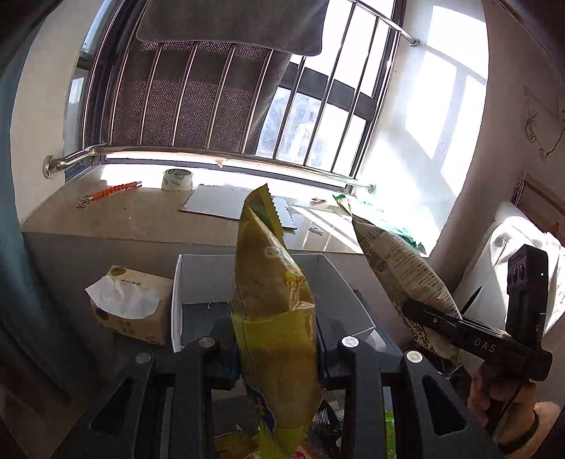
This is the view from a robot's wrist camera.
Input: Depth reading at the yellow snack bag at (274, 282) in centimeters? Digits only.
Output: 8.4
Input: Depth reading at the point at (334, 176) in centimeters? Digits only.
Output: 86.5
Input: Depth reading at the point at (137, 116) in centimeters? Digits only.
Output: 53.6
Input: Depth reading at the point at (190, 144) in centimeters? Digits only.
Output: 66.3
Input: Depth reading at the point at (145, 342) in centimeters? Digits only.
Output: 28.8
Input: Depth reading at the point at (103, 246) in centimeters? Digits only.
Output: 30.9
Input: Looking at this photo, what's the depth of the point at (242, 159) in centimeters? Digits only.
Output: 73.6
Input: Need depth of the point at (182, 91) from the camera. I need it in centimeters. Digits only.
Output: 54.1
